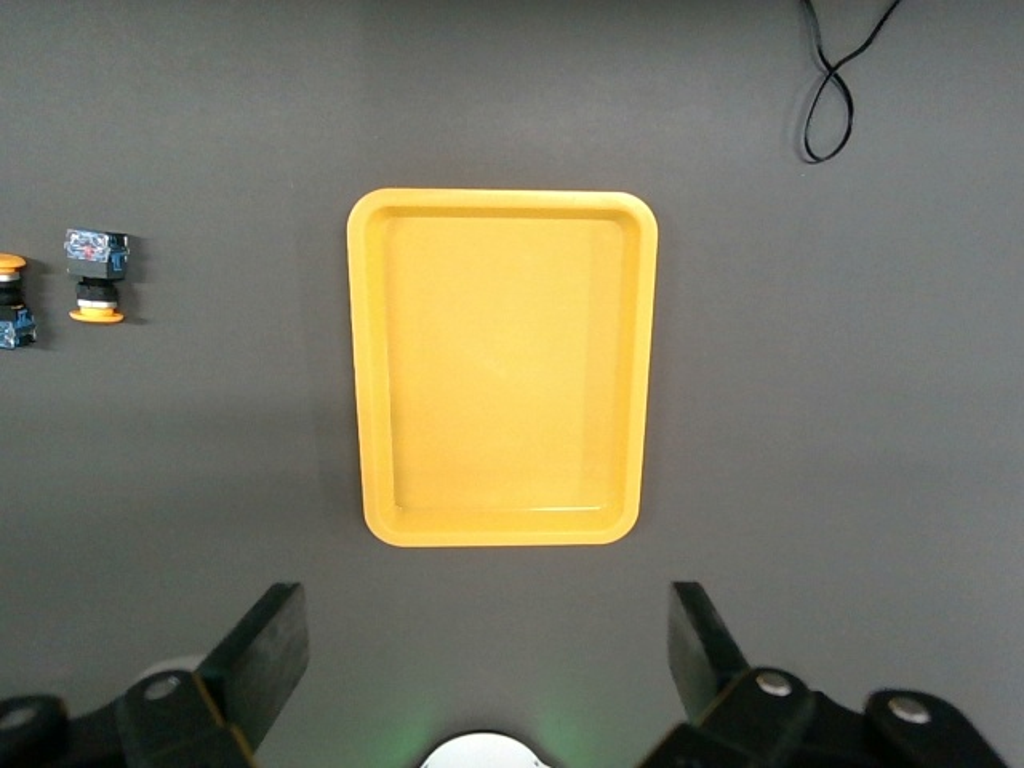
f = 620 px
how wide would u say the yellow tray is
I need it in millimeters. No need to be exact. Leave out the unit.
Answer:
266
